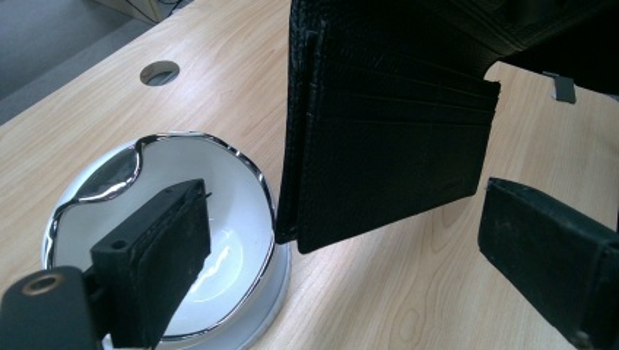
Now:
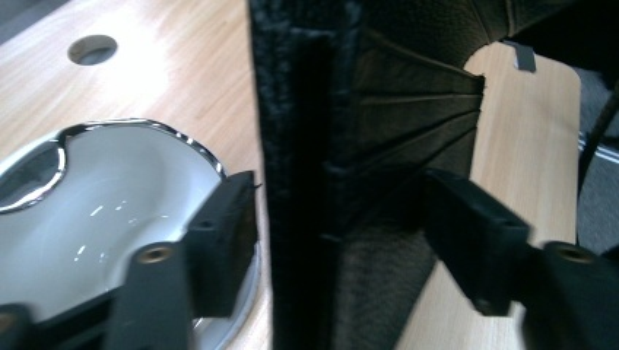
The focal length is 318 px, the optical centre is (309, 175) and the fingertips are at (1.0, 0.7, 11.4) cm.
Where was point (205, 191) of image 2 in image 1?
[245, 199]
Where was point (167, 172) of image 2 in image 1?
[215, 181]
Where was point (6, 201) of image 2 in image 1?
[94, 193]
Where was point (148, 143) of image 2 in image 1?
[203, 154]
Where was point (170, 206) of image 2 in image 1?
[216, 210]
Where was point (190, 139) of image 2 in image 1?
[238, 152]
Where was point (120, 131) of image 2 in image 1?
[182, 143]
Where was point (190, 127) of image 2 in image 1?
[236, 143]
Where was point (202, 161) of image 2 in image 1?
[246, 172]
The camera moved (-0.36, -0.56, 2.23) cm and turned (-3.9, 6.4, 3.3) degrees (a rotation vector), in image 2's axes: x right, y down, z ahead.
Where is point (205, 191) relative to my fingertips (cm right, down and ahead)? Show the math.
In image 1: (245, 199)
Lens distortion: small
With the camera's turn undone = (245, 199) rotated by (3.9, -6.4, -3.3) degrees = (208, 182)
Shift in y = 182 - 191 = -9 px, too small to triangulate
Depth ~ 21.5 cm
Right of the camera = (x - centre x) * depth / focal length = (205 - 309) * 21.5 / 318 = -7.0 cm
Down from the camera = (y - centre y) * depth / focal length = (191 - 175) * 21.5 / 318 = 1.1 cm
Offset = (right, down, depth) - fingertips = (-7.0, 1.1, 21.5) - (1.0, 0.7, 11.4) = (-8.0, 0.4, 10.1) cm
If I closed now, would that point be between the fingertips? no
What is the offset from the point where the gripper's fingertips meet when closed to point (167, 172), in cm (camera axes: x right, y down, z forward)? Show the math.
In image 1: (215, 181)
Lens distortion: small
With the camera's turn undone = (215, 181) rotated by (3.9, -6.4, -3.3) degrees = (175, 166)
Shift in x = 175 - 167 = 8 px, too small to triangulate
Depth ~ 21.7 cm
Right of the camera = (x - centre x) * depth / focal length = (167 - 309) * 21.7 / 318 = -9.7 cm
Down from the camera = (y - centre y) * depth / focal length = (172 - 175) * 21.7 / 318 = -0.2 cm
Offset = (right, down, depth) - fingertips = (-9.7, -0.2, 21.7) - (1.0, 0.7, 11.4) = (-10.7, -0.9, 10.3) cm
If I closed now, would that point be between the fingertips? no
